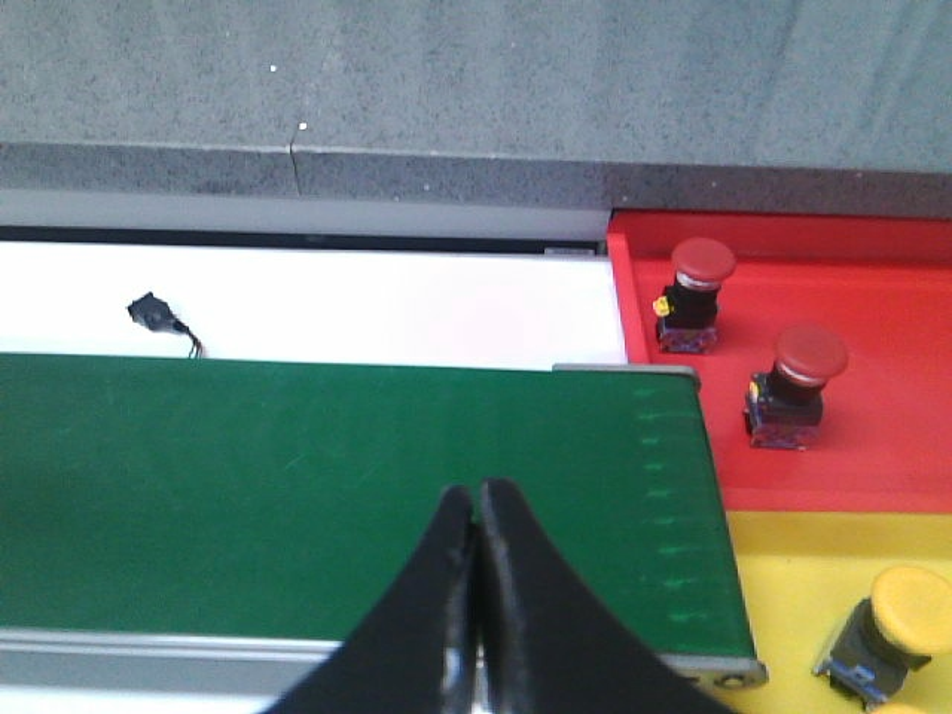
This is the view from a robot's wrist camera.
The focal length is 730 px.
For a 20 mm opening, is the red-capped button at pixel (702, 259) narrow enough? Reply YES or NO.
NO
